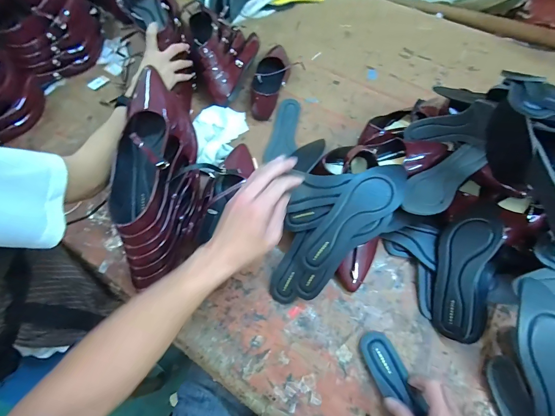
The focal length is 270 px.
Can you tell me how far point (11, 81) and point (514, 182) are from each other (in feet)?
3.520

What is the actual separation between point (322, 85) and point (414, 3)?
0.525m

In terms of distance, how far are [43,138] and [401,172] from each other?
826 millimetres

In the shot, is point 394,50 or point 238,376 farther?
point 394,50

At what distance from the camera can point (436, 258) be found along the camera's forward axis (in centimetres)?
49.5

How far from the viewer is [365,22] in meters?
0.887

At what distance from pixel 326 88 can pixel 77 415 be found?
2.595ft

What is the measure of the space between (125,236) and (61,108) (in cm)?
56.2

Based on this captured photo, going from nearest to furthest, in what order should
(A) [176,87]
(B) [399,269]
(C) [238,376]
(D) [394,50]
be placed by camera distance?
(C) [238,376] → (B) [399,269] → (A) [176,87] → (D) [394,50]

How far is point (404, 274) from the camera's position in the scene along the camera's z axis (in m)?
0.509

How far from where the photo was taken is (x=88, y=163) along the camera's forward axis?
42.0 cm

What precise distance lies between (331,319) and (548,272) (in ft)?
1.113

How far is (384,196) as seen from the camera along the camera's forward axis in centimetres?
46.4

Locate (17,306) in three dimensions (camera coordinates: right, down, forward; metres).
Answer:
(-0.429, 0.162, 0.448)

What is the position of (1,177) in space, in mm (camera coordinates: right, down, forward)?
(-317, -35, 312)

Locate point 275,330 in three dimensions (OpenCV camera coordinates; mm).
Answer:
(-3, 214, 472)

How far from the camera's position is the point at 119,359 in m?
0.290

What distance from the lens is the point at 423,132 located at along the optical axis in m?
0.577

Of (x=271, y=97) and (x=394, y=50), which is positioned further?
(x=394, y=50)

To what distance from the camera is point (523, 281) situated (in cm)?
39.8

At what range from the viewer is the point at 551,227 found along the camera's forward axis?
1.408ft

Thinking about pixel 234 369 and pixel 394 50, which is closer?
pixel 234 369

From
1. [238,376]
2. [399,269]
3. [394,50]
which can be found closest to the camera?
[238,376]
